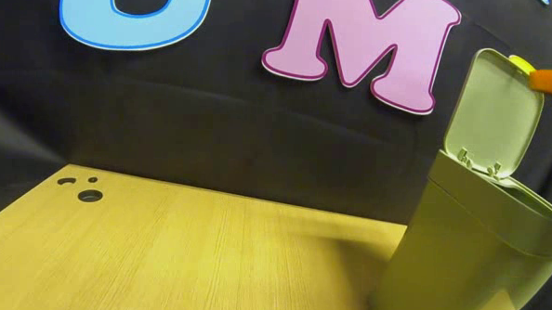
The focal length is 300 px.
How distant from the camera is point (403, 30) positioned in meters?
0.504

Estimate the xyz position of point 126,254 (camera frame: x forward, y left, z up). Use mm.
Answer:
(391, 227, -172)

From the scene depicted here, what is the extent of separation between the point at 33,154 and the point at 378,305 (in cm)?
79.6

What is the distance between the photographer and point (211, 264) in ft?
1.411

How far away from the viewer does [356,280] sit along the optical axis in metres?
0.486

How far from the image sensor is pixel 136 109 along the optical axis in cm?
52.7

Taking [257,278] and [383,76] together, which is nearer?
[257,278]

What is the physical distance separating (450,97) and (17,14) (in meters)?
0.890

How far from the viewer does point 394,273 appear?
397mm

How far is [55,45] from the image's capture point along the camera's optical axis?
0.424 meters

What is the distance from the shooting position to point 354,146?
608mm

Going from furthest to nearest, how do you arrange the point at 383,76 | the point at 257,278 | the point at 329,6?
the point at 383,76 → the point at 329,6 → the point at 257,278

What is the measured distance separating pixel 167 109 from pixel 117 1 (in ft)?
0.870

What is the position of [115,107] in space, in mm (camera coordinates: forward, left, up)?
(518, 305, 119)

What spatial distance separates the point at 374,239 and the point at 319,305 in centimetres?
30.1

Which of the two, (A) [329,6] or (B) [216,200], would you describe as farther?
(B) [216,200]

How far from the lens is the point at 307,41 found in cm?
50.3
